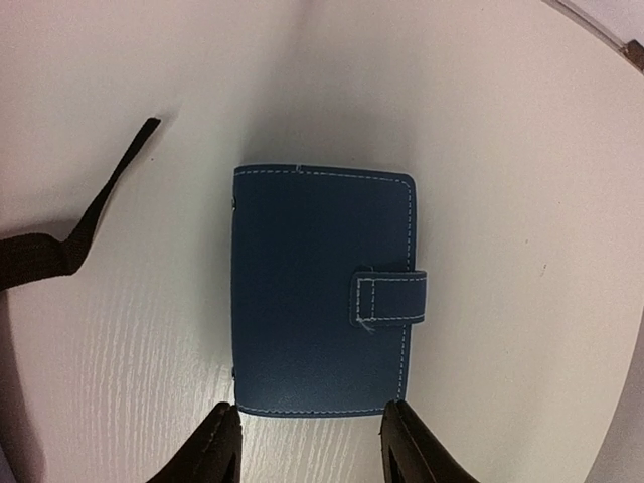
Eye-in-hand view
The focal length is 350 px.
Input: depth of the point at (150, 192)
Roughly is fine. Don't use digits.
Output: fifteen centimetres
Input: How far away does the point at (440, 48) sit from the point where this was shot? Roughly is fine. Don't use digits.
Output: sixteen centimetres
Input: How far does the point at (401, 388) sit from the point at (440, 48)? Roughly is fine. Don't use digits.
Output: seventeen centimetres
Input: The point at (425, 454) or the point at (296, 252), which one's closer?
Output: the point at (425, 454)
